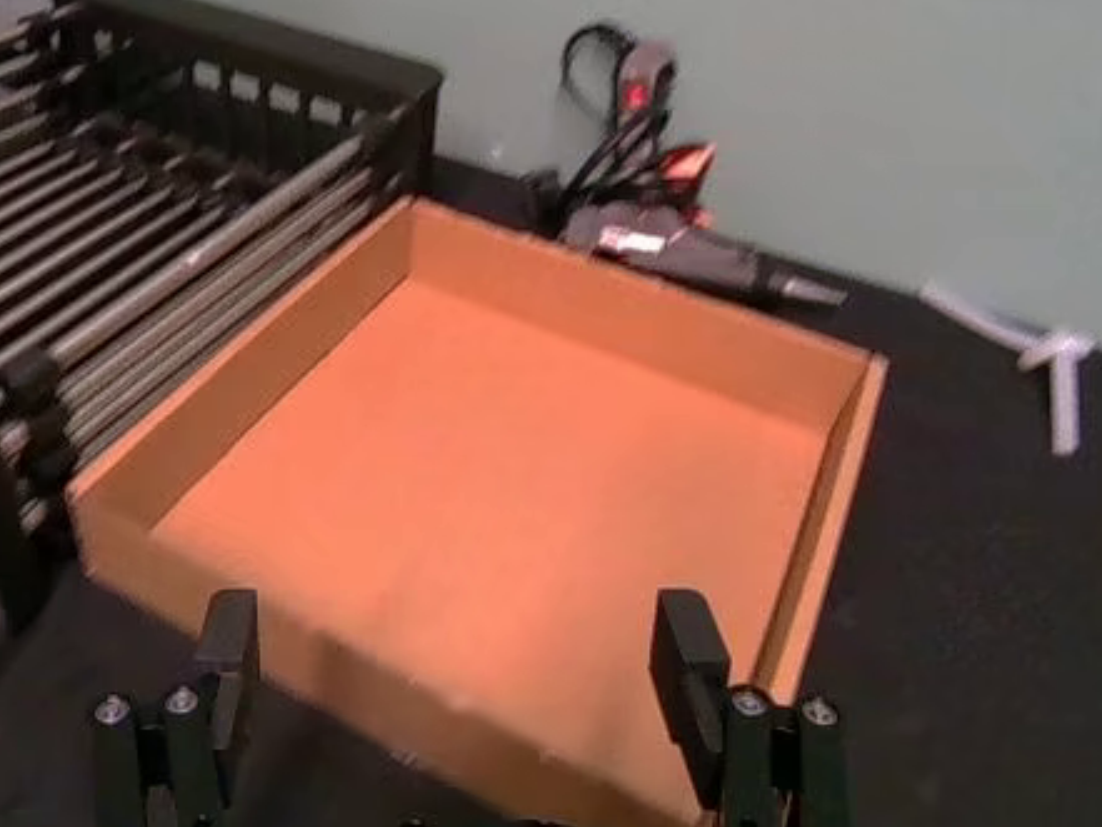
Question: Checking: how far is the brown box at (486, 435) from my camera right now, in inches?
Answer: Approximately 14.5 in

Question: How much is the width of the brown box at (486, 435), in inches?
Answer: Approximately 7.9 in

